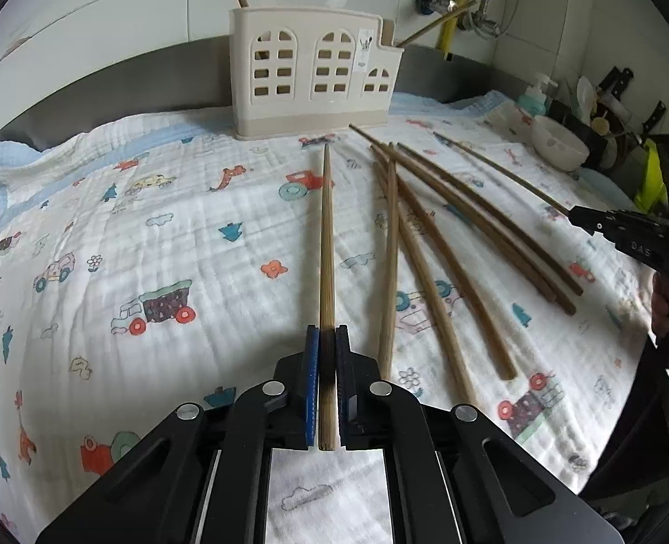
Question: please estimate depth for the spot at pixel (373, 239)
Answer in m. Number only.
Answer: 0.179

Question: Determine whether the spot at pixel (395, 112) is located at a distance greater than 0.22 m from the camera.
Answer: Yes.

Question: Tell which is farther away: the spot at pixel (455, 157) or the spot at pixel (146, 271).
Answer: spot at pixel (455, 157)

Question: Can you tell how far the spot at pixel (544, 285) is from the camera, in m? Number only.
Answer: 0.169

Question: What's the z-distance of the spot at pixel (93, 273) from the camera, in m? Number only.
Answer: 0.136

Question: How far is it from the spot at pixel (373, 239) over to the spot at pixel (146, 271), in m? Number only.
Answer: 0.148

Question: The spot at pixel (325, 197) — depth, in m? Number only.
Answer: 0.192

